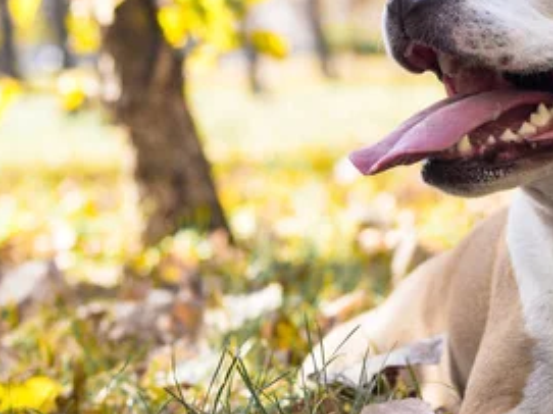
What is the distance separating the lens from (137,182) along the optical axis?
21.0ft

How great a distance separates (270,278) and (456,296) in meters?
1.72

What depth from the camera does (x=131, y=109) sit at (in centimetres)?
618

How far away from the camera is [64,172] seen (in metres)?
11.7

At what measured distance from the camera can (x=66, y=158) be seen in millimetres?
13768

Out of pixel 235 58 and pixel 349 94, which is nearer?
pixel 349 94

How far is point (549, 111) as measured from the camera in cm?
275

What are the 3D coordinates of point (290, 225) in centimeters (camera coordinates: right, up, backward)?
(8, -10, -687)

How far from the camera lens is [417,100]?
1970 cm

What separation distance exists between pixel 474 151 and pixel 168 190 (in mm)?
3767

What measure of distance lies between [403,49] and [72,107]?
3.46m

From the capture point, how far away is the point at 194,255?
578cm

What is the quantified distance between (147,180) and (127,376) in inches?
114

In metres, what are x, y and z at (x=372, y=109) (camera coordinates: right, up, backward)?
(1.50, 1.53, -19.32)

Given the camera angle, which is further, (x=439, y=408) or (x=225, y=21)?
(x=225, y=21)

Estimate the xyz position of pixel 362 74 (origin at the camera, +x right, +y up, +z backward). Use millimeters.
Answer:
(2708, 4195, -39014)

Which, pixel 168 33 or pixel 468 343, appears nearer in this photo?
pixel 468 343

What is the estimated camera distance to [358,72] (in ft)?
134

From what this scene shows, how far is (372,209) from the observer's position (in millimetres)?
6941

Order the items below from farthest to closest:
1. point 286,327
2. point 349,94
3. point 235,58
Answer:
point 235,58
point 349,94
point 286,327

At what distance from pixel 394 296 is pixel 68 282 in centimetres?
196

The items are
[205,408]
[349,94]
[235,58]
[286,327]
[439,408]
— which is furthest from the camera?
[235,58]

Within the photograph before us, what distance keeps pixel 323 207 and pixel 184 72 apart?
155 cm
